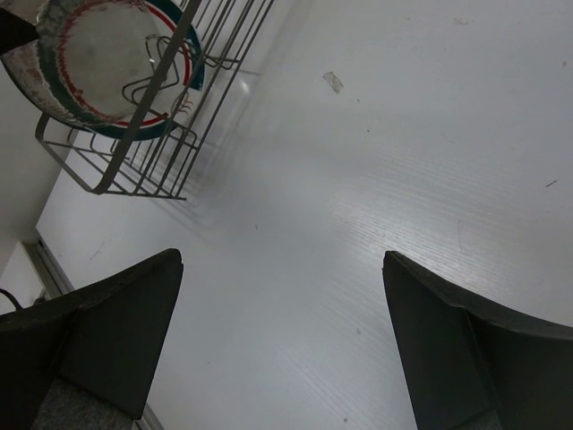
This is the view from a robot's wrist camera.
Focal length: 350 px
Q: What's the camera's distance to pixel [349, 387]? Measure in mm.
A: 254 millimeters.
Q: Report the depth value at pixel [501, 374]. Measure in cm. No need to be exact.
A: 6 centimeters.
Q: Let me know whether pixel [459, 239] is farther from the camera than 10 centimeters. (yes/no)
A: Yes.
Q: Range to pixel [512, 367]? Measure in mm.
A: 60 millimeters.
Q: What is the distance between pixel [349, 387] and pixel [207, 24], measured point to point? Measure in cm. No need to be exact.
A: 49 centimeters.
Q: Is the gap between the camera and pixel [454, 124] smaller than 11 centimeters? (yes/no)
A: No.
